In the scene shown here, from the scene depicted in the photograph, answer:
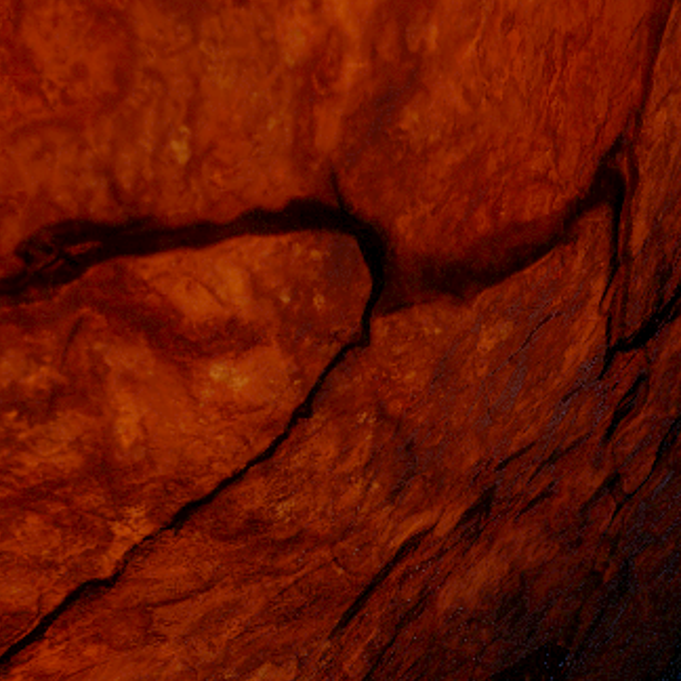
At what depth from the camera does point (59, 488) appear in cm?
89

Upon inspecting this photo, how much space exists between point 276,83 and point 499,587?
5.03 ft

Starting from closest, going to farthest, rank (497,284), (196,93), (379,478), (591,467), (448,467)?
(196,93) < (497,284) < (379,478) < (448,467) < (591,467)

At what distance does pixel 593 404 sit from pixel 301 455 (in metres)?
0.91

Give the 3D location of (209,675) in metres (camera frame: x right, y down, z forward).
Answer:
(-0.24, 0.62, 1.20)

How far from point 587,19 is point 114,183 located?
712mm

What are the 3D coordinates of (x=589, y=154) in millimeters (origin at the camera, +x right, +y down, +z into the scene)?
(406, -292, 1102)

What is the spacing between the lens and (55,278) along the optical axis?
80cm

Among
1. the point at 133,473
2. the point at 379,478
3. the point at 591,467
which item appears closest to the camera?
the point at 133,473

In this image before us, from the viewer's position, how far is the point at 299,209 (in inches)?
35.5

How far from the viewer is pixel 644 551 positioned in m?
2.21

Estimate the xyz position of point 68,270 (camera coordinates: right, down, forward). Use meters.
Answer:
(-0.29, -0.07, 0.81)

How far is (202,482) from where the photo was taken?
3.18ft

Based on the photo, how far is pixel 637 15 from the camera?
3.60 feet

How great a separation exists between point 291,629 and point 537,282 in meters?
0.80

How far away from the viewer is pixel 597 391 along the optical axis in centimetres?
159

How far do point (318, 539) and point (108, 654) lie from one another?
371 mm

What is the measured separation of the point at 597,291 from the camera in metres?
1.29

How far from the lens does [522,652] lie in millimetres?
2041

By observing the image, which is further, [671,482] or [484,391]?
[671,482]

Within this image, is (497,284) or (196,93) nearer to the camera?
(196,93)

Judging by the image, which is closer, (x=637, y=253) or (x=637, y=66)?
(x=637, y=66)

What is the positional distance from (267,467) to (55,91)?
1.72 ft
